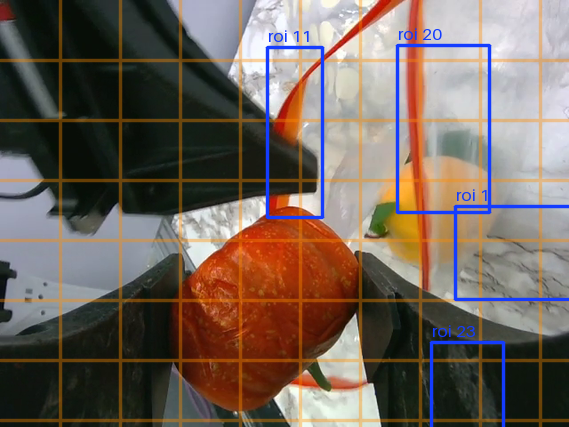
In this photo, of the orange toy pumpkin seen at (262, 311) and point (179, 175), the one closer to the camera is the orange toy pumpkin seen at (262, 311).
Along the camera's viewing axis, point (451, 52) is 35.9 centimetres out.
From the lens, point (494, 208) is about 30.5 centimetres away.
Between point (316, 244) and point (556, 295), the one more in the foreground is point (316, 244).
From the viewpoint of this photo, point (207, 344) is 10.3 centimetres away.
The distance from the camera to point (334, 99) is 47.2 centimetres.
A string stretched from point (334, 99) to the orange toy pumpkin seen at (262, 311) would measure 41.9 centimetres.
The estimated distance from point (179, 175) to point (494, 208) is 27.6 centimetres.
